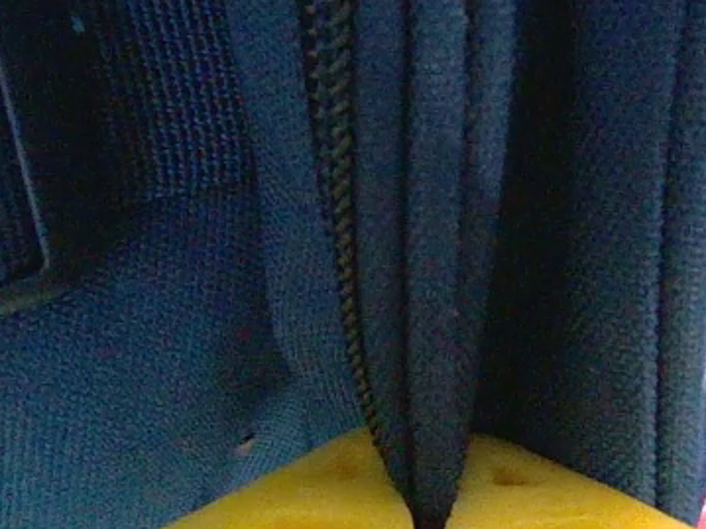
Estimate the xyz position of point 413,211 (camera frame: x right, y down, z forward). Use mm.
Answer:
(6, -5, 69)

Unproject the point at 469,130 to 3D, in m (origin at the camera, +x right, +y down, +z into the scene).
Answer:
(0.010, -0.012, 0.067)

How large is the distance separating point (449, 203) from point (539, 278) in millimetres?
20

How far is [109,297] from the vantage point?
0.336ft

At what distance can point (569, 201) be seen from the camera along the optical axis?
0.077 meters

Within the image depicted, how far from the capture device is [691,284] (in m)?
0.074

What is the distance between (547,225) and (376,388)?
24 mm

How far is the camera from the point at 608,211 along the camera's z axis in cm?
7.4

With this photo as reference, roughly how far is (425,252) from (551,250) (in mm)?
18

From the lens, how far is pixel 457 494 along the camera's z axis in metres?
0.076

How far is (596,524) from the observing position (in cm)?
7.1

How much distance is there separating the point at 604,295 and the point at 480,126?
0.023 meters

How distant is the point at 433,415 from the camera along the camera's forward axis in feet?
0.253

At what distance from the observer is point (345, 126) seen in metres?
0.068

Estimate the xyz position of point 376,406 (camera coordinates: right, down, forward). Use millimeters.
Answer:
(3, 14, 79)

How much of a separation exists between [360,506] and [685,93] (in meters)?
0.049

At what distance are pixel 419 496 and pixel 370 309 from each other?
1.9 centimetres

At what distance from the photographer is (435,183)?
0.221 feet
